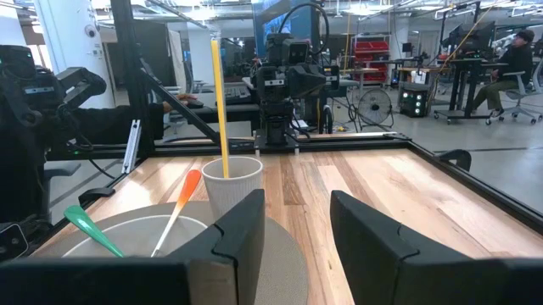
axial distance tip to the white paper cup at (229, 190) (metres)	0.209
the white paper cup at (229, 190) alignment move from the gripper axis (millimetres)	left by 64, down by 107
